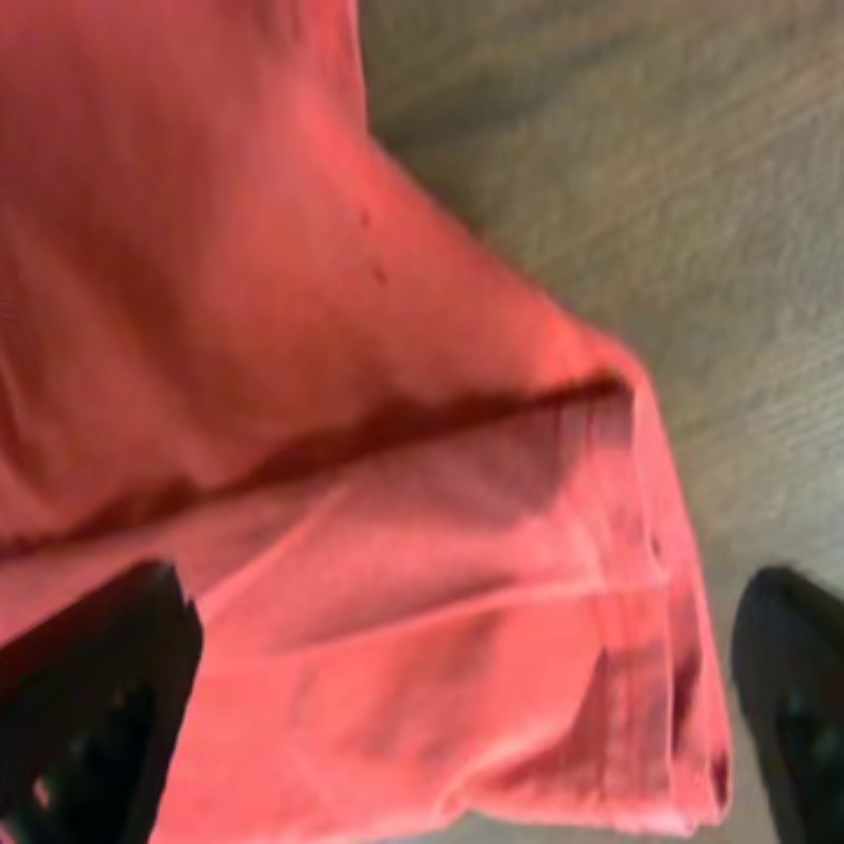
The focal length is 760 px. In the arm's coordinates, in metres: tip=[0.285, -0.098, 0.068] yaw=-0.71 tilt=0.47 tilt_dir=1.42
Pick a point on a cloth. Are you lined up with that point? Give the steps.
Cloth: at (123, 331)
Going straight down, the gripper lands at: (548, 573)
Offset right in the image ≈ -0.108 m
Offset up in the image ≈ 0.054 m
Image right, in the arm's axes = (cos(yaw), sin(yaw)) = (cos(-0.71), sin(-0.71)) = (0.758, -0.652)
Image up, in the arm's axes = (-sin(yaw), cos(yaw)) = (0.652, 0.758)
Move = offset right * image right + offset up * image up = -0.108 * (0.758, -0.652) + 0.054 * (0.652, 0.758) = (-0.047, 0.111) m
Target = tip + move = (0.285, -0.098) + (-0.047, 0.111) = (0.238, 0.013) m
Length of the move = sqrt((-0.047)^2 + 0.111^2) = 0.121 m
Lined up (within 0.02 m)? 0.121 >= 0.02, so no
